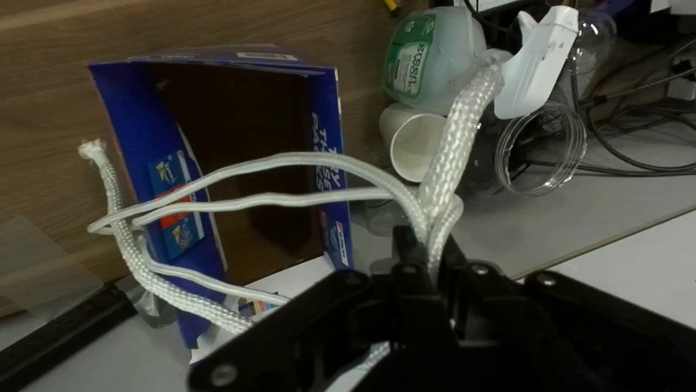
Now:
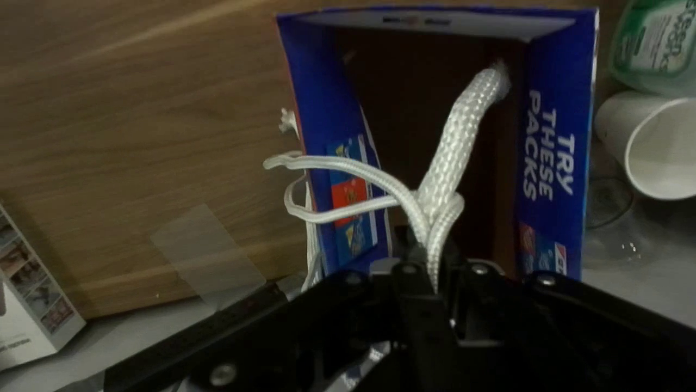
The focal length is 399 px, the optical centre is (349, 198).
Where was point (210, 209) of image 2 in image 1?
[30, 220]
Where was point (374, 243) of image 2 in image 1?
[201, 237]
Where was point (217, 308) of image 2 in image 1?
[49, 318]
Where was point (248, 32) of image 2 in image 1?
[58, 42]
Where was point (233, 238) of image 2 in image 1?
[61, 246]
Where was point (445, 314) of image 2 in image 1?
on the gripper
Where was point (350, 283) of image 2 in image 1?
on the gripper
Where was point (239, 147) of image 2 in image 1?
[59, 156]
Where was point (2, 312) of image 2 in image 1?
out of view
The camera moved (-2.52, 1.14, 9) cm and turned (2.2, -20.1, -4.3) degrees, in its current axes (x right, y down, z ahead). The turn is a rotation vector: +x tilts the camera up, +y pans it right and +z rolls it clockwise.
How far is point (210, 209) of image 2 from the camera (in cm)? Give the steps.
In image 1: (30, 220)
Lens distortion: small
Corrected for the turn = (30, 220) rotated by (-2.2, 20.1, 4.3) degrees = (214, 215)
Shift in y = 215 - 209 = 6 px, too small to triangulate
Depth by eye ≈ 50.7 cm
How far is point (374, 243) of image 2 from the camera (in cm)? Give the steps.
In image 1: (201, 237)
Lens distortion: small
Corrected for the turn = (201, 237) rotated by (-2.2, 20.1, 4.3) degrees = (344, 244)
Shift in x = 344 - 374 = -30 px
Pixels from centre = 344 - 349 = -5 px
Depth = (focal length × move right - pixels from centre × move ahead) / shift = (399 × (-2.52) - (-5) × 9) / (-30) = (-1005.48 - (-45)) / (-30) = -960.48 / (-30) = 32.0 cm
